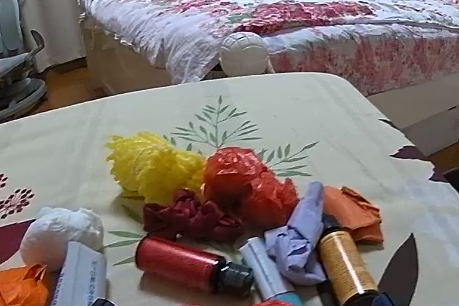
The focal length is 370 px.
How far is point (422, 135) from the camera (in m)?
1.314
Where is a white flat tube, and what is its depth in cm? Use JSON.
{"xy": [78, 299], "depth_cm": 18.8}
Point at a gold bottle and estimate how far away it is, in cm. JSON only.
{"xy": [347, 272], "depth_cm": 20.2}
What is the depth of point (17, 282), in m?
0.177
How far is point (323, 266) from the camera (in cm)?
22.2
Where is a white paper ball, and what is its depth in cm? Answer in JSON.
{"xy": [63, 233], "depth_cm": 21.4}
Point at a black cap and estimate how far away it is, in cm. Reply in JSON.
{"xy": [233, 278], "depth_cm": 20.4}
